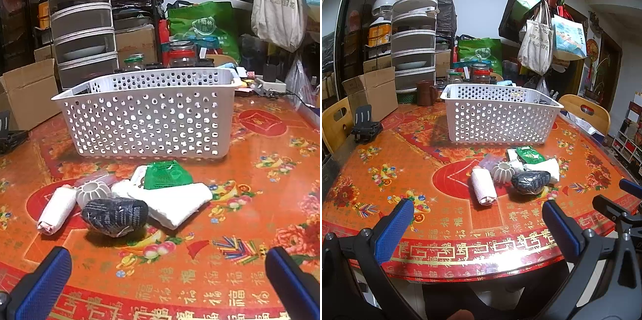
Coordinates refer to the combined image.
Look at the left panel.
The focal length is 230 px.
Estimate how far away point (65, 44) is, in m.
0.663
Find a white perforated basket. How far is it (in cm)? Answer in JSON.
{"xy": [149, 119], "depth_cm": 31.6}
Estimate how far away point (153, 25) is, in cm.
100.8
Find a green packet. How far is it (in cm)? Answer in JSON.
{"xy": [167, 175], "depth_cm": 30.9}
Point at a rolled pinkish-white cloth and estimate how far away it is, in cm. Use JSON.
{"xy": [57, 210], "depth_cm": 24.9}
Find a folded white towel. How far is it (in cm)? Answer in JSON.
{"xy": [171, 200], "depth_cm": 24.6}
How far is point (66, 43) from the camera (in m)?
0.654
